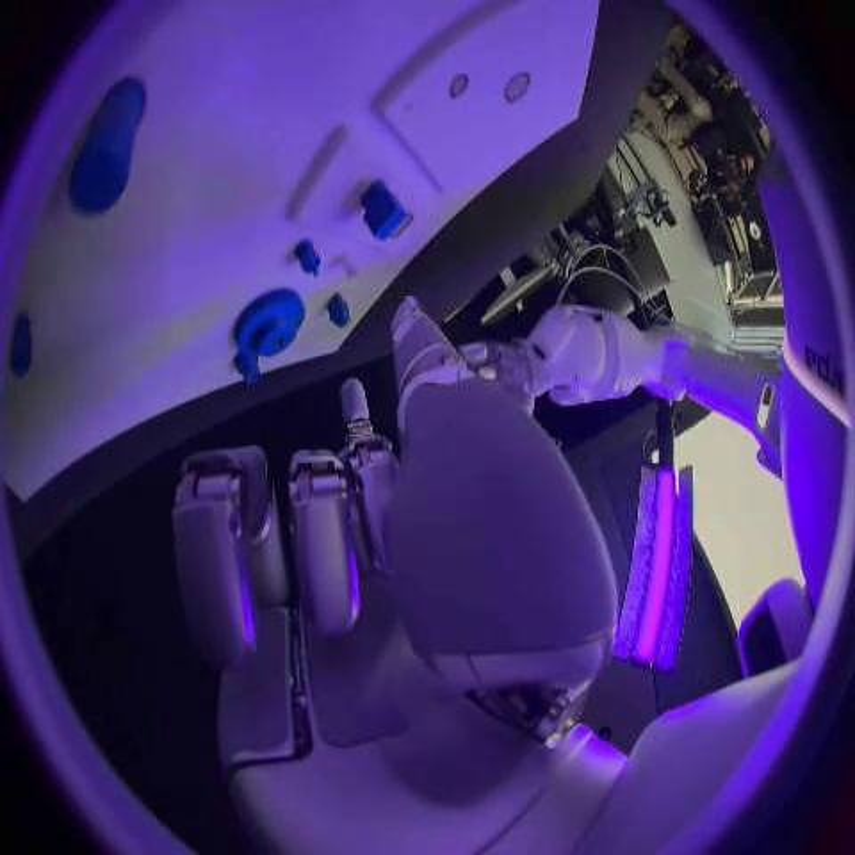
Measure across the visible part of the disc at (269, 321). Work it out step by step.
Real span ≈ 5.0 cm
Edge pixels: (254, 353), (286, 289)
Span in pixels = √((286 - 254)² + (353 - 289)²) = 72 px
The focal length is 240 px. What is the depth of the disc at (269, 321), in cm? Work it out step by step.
Distance = focal length · real span / span in pixels = 240 · 5.0 / 72 = 16.7 cm
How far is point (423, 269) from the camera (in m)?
0.298
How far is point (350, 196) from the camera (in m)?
0.117
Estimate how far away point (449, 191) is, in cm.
17.1
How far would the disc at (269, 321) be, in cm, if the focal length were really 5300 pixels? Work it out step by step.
Distance = focal length · real span / span in pixels = 5300 · 5.0 / 72 = 368.1 cm
